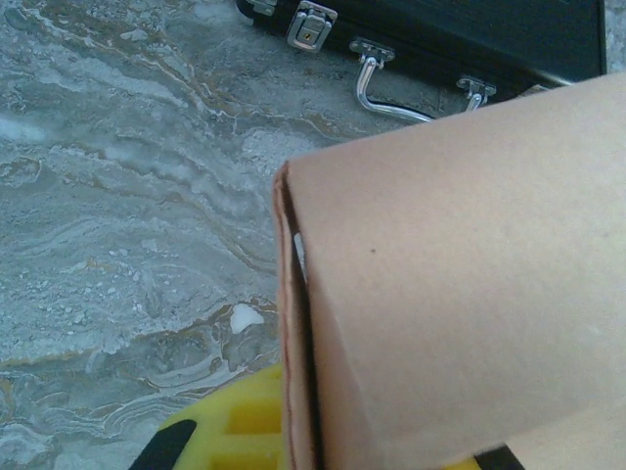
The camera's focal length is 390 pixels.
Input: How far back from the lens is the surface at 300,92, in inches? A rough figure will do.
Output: 11
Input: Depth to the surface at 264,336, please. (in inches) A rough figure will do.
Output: 10
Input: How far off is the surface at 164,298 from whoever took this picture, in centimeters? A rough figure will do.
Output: 24
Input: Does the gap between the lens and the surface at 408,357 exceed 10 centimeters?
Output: No.
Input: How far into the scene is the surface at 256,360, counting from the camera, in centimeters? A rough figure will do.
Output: 25
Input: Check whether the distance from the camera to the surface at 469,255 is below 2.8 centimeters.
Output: No.
